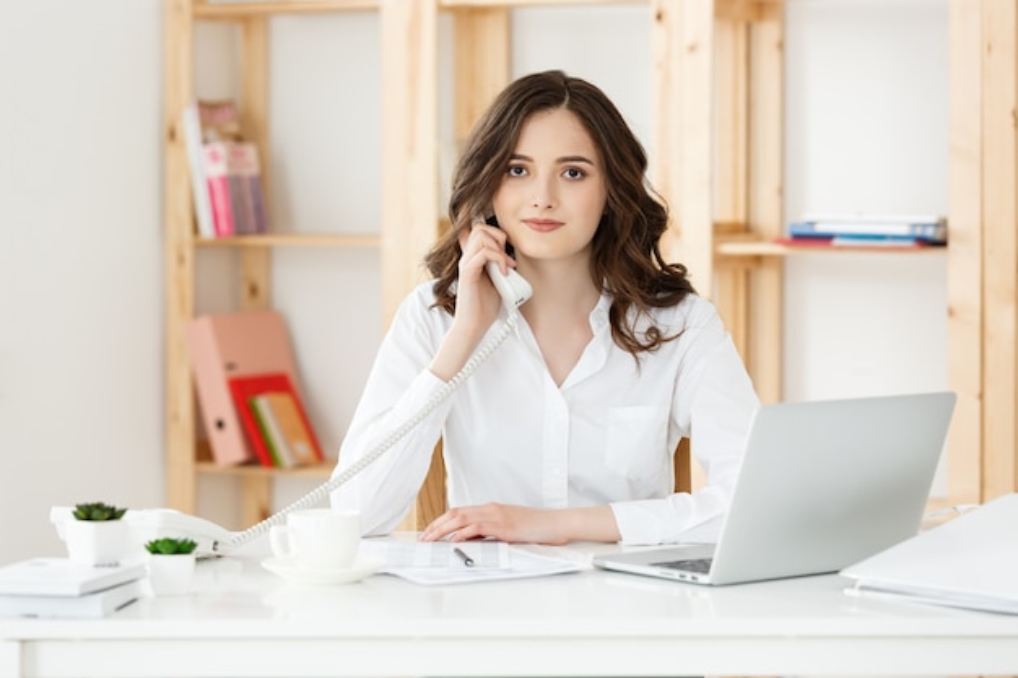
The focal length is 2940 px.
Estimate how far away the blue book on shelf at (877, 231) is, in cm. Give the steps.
Edges: (788, 231), (947, 231)
Real size ≈ 27.1 cm
Size in the image = 947 - 788 = 159 px
Depth = focal length · real size / size in the image = 2940 · 27.1 / 159 = 501.1 cm
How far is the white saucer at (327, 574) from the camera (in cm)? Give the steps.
Edges: (263, 567), (380, 567)
Real size ≈ 13.9 cm
Size in the image = 380 - 263 = 117 px
Depth = focal length · real size / size in the image = 2940 · 13.9 / 117 = 349.3 cm
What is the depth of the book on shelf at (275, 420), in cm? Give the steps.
Edges: (254, 374), (293, 466)
Real size ≈ 19.0 cm
Size in the image = √((293 - 254)² + (466 - 374)²) = 100 px
Depth = focal length · real size / size in the image = 2940 · 19.0 / 100 = 558.6 cm
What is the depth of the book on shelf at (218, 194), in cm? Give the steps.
Edges: (216, 141), (224, 236)
Real size ≈ 17.8 cm
Size in the image = √((224 - 216)² + (236 - 141)²) = 95 px
Depth = focal length · real size / size in the image = 2940 · 17.8 / 95 = 550.9 cm
